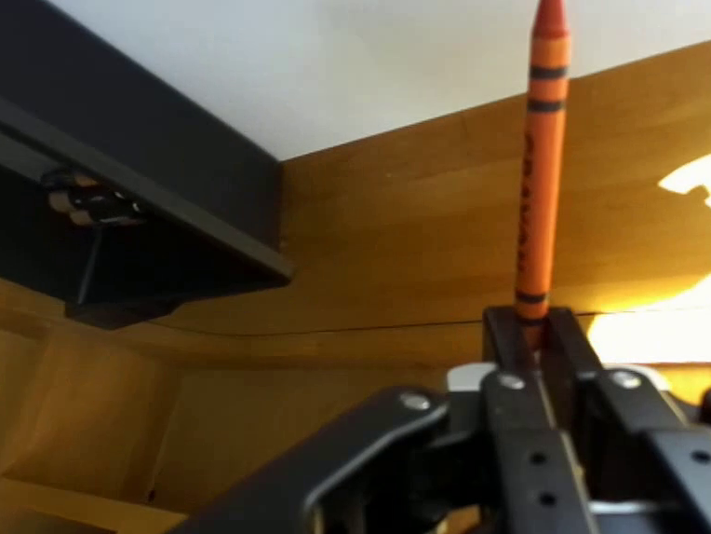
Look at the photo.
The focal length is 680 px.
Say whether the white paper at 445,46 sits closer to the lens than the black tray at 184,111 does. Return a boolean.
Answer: True
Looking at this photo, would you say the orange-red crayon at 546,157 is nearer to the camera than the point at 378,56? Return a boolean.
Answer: True
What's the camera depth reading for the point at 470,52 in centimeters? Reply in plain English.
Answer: Looks like 20.2cm.
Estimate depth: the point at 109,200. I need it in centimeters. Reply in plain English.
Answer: Somewhere near 32.2cm.
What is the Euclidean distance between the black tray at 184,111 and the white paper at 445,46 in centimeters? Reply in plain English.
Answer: About 10.2cm, straight-line.
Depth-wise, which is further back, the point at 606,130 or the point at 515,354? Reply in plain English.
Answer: That's the point at 606,130.
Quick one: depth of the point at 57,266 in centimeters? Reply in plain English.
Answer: Maybe 36.6cm.
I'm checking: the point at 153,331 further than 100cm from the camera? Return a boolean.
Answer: False
